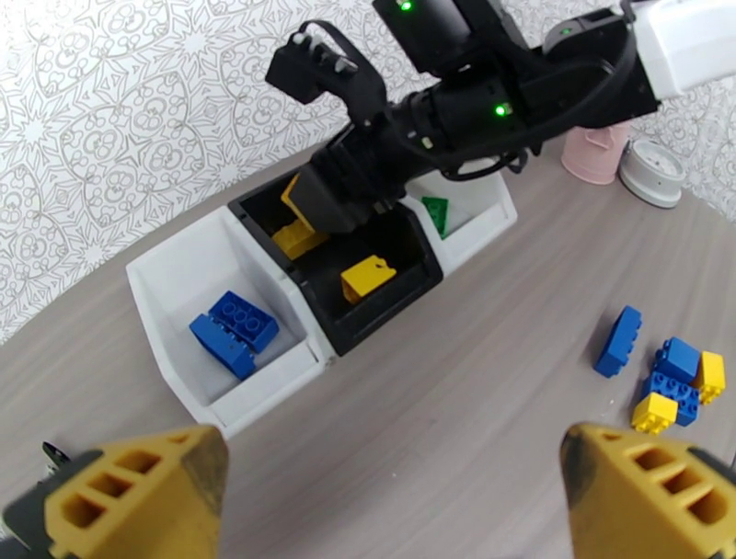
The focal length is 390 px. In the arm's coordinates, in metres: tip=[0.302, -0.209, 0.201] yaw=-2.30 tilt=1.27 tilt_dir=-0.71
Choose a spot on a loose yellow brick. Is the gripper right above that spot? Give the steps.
Loose yellow brick: pixel (368, 276)
Spot straight below the gripper: (396, 527)
Gap right in the image ≈ -0.022 m
Gap up in the image ≈ 0.207 m
Image right, in the arm's axes = (cos(yaw), sin(yaw)) = (cos(-2.30), sin(-2.30)) = (-0.666, -0.746)
Image up, in the arm's axes = (-sin(yaw), cos(yaw)) = (0.746, -0.666)
Move = gap right × image right + gap up × image up = -0.022 × (-0.666, -0.746) + 0.207 × (0.746, -0.666) = (0.169, -0.121) m
Goal = tip + move = (0.302, -0.209) + (0.169, -0.121) = (0.471, -0.330) m
Length of the move = √(0.169² + (-0.121)²) = 0.208 m
Lined up (within 0.02 m)? 0.208 ≥ 0.02, so no
